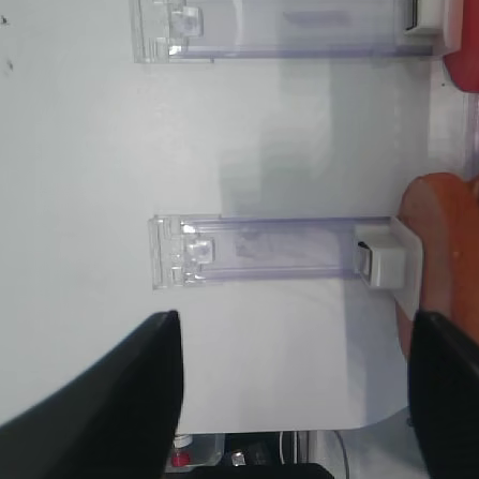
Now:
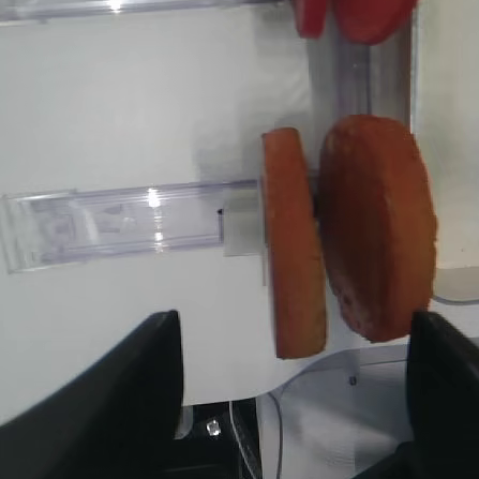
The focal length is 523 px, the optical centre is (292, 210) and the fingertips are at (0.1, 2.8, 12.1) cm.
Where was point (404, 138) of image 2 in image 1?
out of view
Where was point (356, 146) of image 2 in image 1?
out of view
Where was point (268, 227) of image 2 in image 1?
[448, 264]
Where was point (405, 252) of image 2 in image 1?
out of view
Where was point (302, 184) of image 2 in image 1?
out of view
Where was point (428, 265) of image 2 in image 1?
out of view
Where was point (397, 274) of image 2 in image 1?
out of view
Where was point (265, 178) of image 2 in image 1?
[444, 218]
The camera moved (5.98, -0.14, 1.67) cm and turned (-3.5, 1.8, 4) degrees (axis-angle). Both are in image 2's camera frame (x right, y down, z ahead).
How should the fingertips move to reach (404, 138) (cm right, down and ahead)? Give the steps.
In image 1: out of view, so can't triangulate
Depth ≈ 19.0 cm
Right of the camera = (x − centre x) × depth / focal length = (404 − 292) × 19.0 / 523 = 4.1 cm
Down from the camera = (y − centre y) × depth / focal length = (138 − 210) × 19.0 / 523 = -2.6 cm
Offset = (right, down, depth) − fingertips = (4.1, -2.6, 19.0) − (0.1, 2.8, 12.1) = (4.0, -5.4, 6.9) cm
Between the fingers? no
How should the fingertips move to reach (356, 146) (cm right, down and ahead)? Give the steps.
In image 1: out of view, so can't triangulate
Depth ≈ 19.9 cm
Right of the camera = (x − centre x) × depth / focal length = (356 − 292) × 19.9 / 523 = 2.4 cm
Down from the camera = (y − centre y) × depth / focal length = (146 − 210) × 19.9 / 523 = -2.4 cm
Offset = (right, down, depth) − fingertips = (2.4, -2.4, 19.9) − (0.1, 2.8, 12.1) = (2.3, -5.2, 7.8) cm
Between the fingers? no
